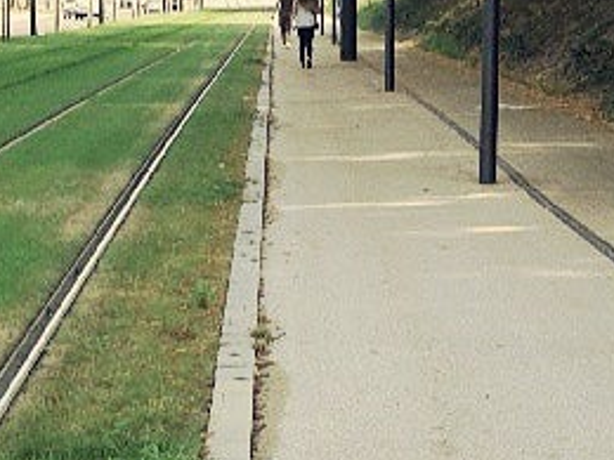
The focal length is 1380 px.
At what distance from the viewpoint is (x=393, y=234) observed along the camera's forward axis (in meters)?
9.07

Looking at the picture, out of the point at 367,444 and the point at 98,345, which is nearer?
the point at 367,444

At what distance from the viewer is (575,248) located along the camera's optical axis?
857 cm

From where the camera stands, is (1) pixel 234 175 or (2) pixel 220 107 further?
(2) pixel 220 107

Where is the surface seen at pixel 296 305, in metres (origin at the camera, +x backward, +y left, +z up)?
(-7.08, 0.05, -0.39)

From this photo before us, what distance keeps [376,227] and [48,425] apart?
4589 mm

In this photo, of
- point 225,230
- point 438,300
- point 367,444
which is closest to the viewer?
point 367,444

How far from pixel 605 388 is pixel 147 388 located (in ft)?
6.03

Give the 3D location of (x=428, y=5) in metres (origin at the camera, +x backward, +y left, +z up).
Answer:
(-44.09, -3.90, 7.20)

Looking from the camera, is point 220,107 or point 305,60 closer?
point 220,107

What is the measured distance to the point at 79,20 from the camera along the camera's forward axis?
77652 mm

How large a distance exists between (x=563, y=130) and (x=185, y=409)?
1115 cm

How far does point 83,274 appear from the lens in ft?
25.2

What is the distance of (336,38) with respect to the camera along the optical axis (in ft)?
133

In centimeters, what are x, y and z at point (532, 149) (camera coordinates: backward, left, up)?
(-1394, -229, 81)

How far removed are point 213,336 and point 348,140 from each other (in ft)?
28.5

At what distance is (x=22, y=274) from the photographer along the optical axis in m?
7.68

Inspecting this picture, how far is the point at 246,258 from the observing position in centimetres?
816

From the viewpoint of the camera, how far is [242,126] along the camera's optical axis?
15924 mm

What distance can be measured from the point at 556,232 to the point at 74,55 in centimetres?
2399

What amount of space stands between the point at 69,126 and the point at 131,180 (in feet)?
14.7

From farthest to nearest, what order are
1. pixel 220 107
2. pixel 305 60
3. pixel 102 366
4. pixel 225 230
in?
pixel 305 60
pixel 220 107
pixel 225 230
pixel 102 366

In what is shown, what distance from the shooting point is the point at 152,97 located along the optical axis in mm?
19534
